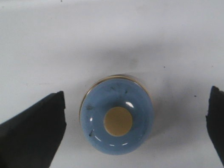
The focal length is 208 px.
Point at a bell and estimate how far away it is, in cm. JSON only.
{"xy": [116, 121], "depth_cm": 14.9}
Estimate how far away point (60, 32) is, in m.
0.192
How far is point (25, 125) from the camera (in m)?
0.072
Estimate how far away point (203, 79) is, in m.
0.202
